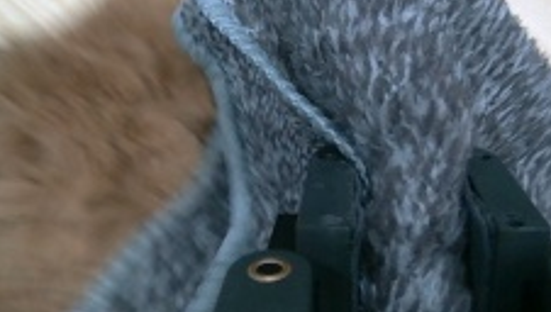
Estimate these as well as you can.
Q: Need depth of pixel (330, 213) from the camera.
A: 0.079 m
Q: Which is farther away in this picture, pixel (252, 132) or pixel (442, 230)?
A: Pixel (252, 132)
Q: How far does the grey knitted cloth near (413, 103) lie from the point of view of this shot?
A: 0.095 m
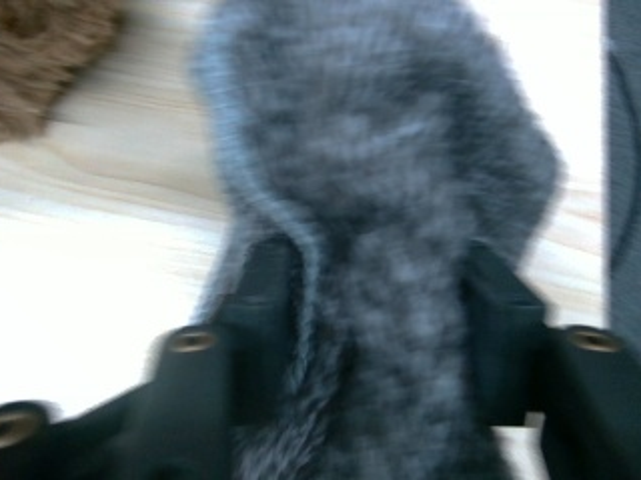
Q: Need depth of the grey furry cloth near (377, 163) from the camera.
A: 0.099 m
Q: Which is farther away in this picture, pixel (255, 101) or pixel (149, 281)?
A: Pixel (149, 281)
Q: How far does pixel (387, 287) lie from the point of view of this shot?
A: 0.092 m
